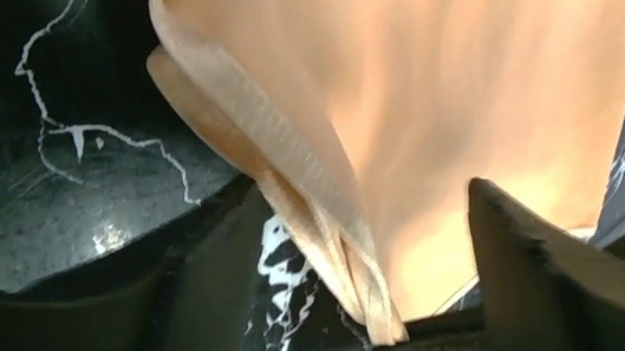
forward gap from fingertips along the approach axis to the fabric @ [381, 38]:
4.7 cm
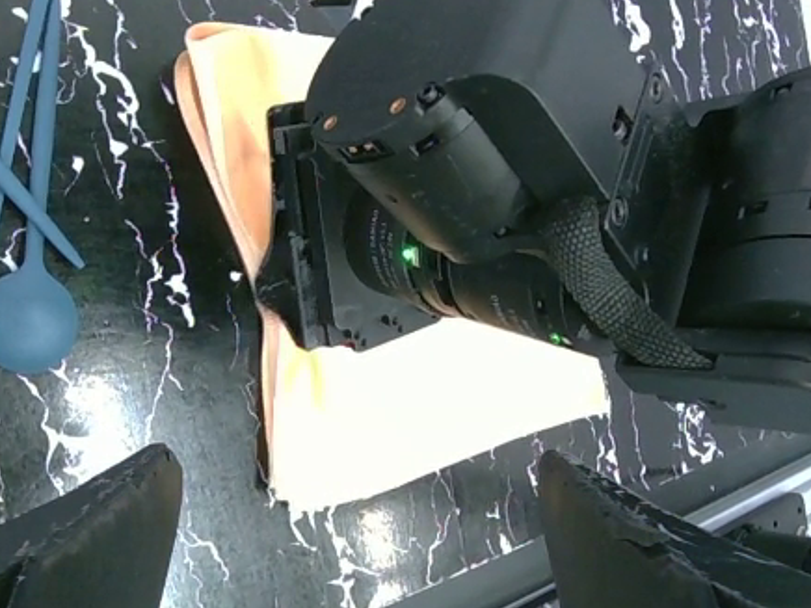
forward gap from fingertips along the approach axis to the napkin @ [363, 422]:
15.9 cm
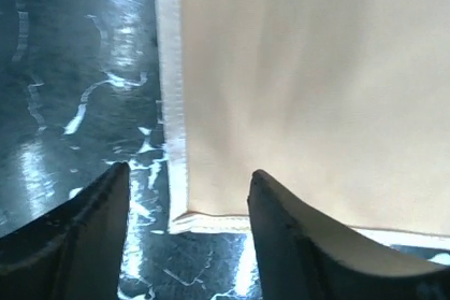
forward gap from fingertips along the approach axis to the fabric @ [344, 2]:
3.9 cm
